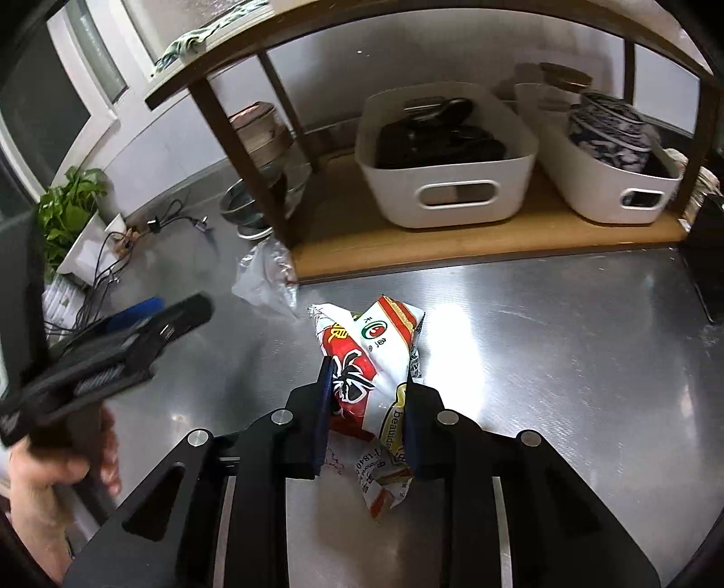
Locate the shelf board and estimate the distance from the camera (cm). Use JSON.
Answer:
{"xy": [453, 247], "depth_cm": 20.4}

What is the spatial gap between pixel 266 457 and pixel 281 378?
13.8cm

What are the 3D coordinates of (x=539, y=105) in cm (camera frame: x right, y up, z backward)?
(18.5, 20.0, -19.3)

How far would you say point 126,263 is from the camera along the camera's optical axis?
0.433 metres

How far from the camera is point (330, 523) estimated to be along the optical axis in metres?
0.127

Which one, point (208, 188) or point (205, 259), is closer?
point (205, 259)

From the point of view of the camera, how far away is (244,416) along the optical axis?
183 millimetres

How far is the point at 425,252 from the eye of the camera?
209 mm

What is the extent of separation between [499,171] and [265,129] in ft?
0.827

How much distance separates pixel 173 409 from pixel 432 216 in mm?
286

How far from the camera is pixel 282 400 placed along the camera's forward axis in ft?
0.601

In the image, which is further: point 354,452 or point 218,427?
point 218,427

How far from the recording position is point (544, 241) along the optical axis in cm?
18.4

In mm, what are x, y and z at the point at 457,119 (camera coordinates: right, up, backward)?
(115, 212, -267)

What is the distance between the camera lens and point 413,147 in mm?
251

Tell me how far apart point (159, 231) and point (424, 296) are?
13.92 inches

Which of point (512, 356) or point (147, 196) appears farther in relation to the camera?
point (147, 196)

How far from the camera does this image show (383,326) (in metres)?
0.118
